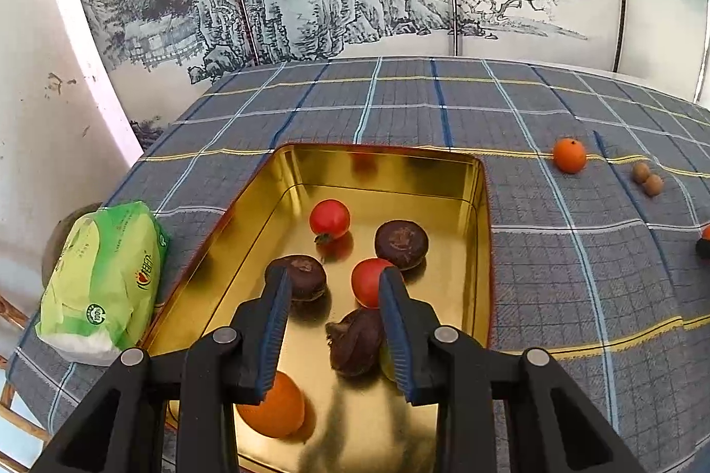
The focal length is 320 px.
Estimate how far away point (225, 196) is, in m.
0.313
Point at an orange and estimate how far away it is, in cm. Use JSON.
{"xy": [278, 416], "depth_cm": 12.4}
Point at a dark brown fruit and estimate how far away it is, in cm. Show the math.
Pixel: (401, 241)
Opposite edges: (378, 229), (424, 255)
Span in the image = sqrt((424 - 378)**2 + (255 - 229)**2) = 53 px
Real span ~ 3.7 cm
Distance from the camera = focal length * real span / span in the image = 320 * 3.7 / 53 = 22.3 cm
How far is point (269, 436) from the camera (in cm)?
12.4
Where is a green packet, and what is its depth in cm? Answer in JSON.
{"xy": [101, 289], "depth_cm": 17.4}
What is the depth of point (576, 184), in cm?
25.3
